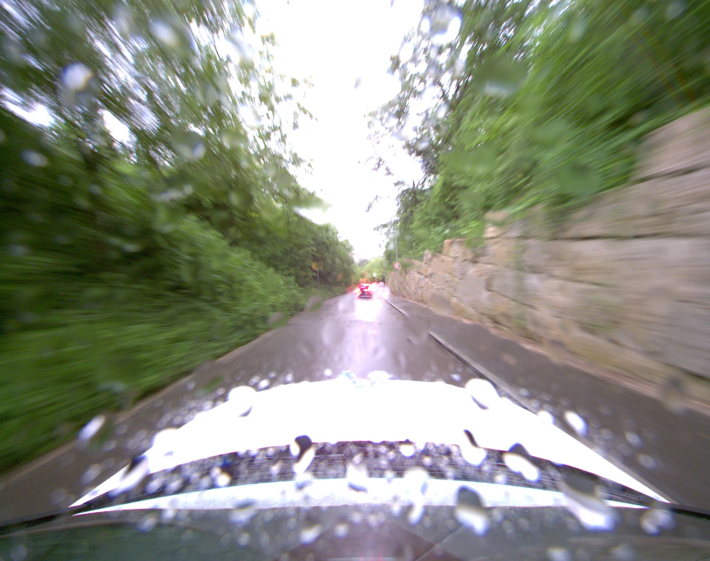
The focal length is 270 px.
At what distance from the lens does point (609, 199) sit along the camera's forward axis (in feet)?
12.9

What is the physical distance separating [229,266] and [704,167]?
979cm

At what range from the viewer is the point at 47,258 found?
294cm

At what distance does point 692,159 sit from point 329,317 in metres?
10.1

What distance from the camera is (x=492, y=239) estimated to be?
7.38m

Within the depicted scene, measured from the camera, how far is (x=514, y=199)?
6.76 m

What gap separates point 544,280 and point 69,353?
728 centimetres

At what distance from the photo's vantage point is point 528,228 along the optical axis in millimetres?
5550

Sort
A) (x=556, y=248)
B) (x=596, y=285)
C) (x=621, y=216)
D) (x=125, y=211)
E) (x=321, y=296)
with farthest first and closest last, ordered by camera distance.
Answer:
(x=321, y=296) → (x=125, y=211) → (x=556, y=248) → (x=596, y=285) → (x=621, y=216)

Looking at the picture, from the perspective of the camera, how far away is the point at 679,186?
3.03 meters

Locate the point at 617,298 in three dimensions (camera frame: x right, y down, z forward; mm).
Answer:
(3598, 276, 3714)

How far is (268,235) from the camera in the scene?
18.0 meters

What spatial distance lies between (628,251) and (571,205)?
1392 mm

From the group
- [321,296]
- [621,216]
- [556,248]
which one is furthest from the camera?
[321,296]

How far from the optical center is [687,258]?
9.71 ft

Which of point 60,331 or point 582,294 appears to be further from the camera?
point 582,294

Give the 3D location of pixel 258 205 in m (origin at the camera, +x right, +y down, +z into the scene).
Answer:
(-2.26, -1.63, 5.96)

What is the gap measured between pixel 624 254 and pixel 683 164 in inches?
45.3

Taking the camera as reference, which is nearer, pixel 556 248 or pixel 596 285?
pixel 596 285

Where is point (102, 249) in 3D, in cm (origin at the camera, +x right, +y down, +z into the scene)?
(-510, -57, 525)

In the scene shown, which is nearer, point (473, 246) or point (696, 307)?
point (696, 307)

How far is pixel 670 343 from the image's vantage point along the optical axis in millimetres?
3053

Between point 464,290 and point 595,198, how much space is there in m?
5.27
